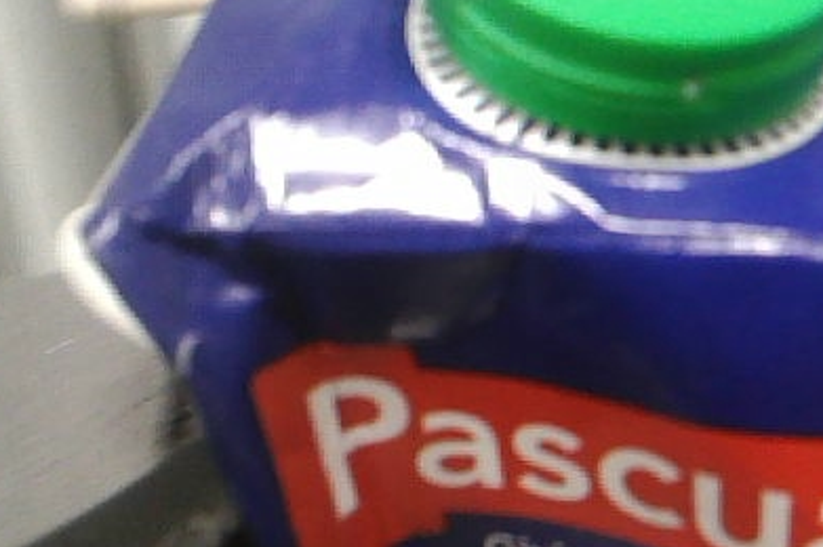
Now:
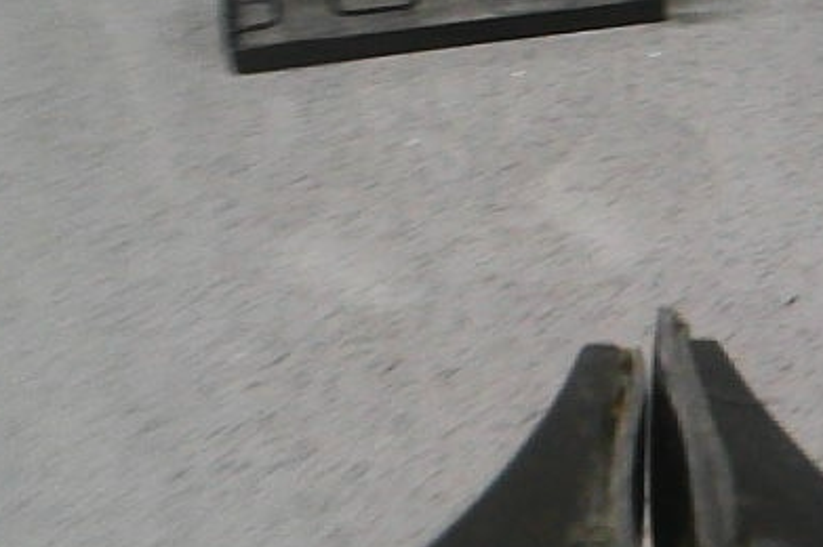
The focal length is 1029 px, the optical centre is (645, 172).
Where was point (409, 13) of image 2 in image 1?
hidden
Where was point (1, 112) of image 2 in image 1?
out of view
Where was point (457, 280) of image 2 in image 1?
out of view
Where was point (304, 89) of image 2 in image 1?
hidden
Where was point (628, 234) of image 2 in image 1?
out of view
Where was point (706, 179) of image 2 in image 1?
out of view
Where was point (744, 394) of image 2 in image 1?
on the gripper
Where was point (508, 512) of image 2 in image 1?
on the gripper
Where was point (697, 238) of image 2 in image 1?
out of view
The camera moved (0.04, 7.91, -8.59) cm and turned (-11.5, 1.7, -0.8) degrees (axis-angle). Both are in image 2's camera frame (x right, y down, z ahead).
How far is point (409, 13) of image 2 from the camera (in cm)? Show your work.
Match in image 1: hidden, so can't triangulate
Depth by eye ≈ 54.8 cm
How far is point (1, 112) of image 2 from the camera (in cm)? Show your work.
Match in image 1: out of view, so can't triangulate
Depth by eye ≈ 47.4 cm
